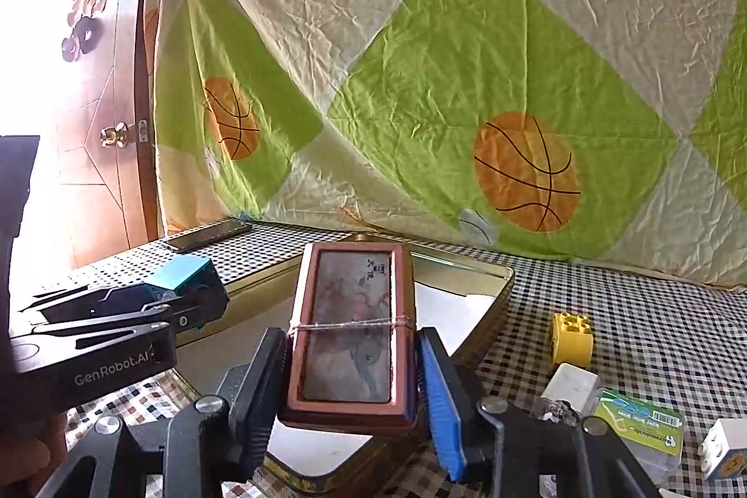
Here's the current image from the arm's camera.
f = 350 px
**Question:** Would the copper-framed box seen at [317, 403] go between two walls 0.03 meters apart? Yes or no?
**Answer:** no

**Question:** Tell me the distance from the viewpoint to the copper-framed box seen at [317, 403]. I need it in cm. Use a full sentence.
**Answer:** The copper-framed box seen at [317, 403] sits 10 centimeters from the camera.

